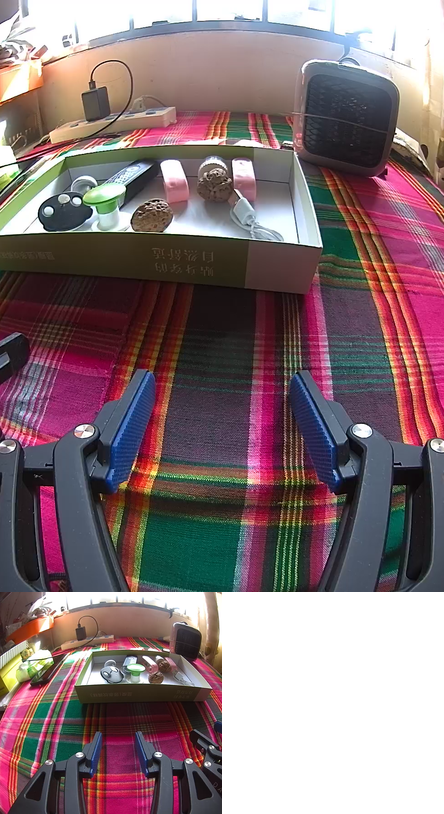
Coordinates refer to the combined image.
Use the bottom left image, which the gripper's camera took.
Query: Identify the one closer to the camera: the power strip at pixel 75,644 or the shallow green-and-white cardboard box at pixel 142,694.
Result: It's the shallow green-and-white cardboard box.
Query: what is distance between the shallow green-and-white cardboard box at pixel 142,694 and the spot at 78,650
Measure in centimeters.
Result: Approximately 35 cm.
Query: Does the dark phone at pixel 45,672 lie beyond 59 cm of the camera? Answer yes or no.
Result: No.
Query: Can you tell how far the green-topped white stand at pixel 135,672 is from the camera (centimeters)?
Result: I'd estimate 17 cm.
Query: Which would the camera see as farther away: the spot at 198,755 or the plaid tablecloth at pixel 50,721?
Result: I'd go with the plaid tablecloth at pixel 50,721.
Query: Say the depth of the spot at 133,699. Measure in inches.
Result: Around 6 in.
